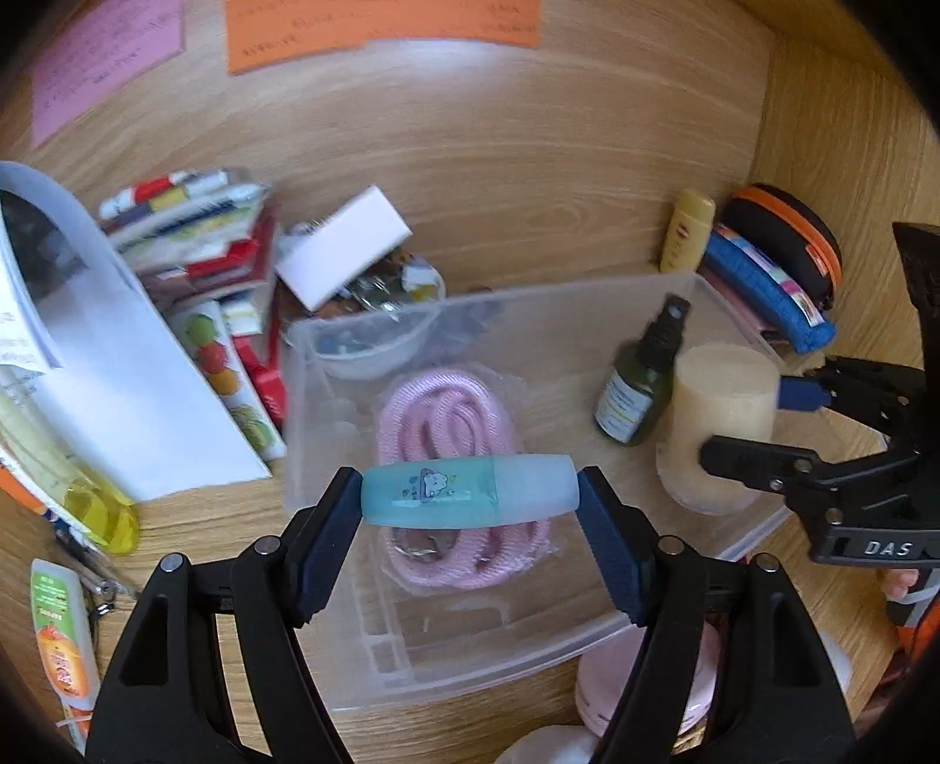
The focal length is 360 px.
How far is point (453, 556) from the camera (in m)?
0.135
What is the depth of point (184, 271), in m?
0.101
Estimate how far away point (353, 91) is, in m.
0.166
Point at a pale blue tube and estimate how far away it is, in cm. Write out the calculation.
Position in the image: (471, 492)
Edges: (467, 457), (471, 528)
Apparent size = sqrt((471 - 467)**2 + (528 - 457)**2) = 71 px
True size ~ 2.2 cm
Distance from the camera = focal length * true size / apparent size = 360 * 2.2 / 71 = 11.2 cm
